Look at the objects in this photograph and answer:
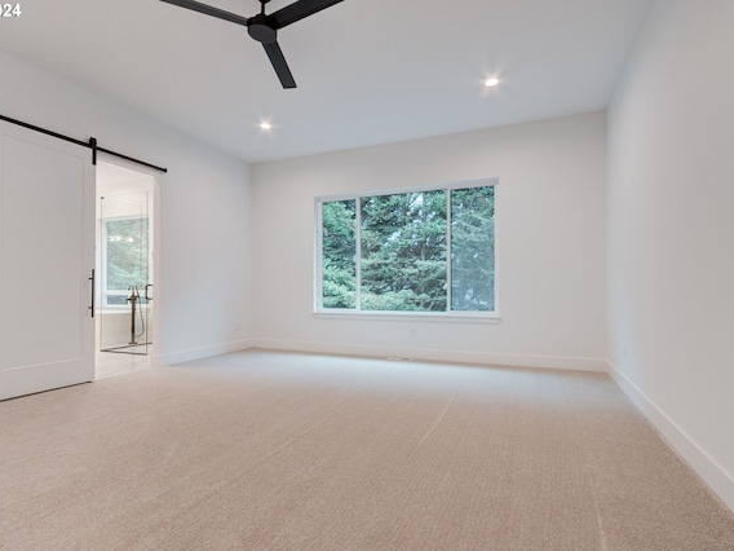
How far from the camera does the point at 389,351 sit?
5.20 meters

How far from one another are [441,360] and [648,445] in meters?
2.74

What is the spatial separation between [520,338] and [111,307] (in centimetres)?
653

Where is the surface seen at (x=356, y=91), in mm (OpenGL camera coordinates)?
(-107, 1849, -3816)

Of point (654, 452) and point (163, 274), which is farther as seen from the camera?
point (163, 274)

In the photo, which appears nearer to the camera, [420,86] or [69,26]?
[69,26]

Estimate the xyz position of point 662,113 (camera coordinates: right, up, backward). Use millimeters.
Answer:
(1935, 1062, -2439)

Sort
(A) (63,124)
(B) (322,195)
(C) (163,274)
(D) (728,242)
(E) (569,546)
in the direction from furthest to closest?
(B) (322,195) > (C) (163,274) > (A) (63,124) > (D) (728,242) > (E) (569,546)

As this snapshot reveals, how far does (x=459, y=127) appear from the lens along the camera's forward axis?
4691 mm

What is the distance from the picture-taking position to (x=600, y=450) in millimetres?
2155

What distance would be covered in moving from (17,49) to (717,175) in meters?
4.99

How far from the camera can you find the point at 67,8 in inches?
108

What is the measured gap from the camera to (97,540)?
1423 millimetres

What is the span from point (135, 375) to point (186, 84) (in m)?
3.06

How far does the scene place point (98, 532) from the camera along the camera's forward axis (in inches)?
57.9

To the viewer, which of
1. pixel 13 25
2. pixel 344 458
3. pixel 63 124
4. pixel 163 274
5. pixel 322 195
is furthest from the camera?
pixel 322 195

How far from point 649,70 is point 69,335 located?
5.39 meters

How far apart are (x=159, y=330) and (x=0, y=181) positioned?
6.78 feet

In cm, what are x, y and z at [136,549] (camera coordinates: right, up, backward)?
(-82, -97, -137)

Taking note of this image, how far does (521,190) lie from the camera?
4.58m

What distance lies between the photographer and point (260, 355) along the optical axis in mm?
5323

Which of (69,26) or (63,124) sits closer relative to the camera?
(69,26)

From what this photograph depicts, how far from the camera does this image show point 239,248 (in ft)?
19.3
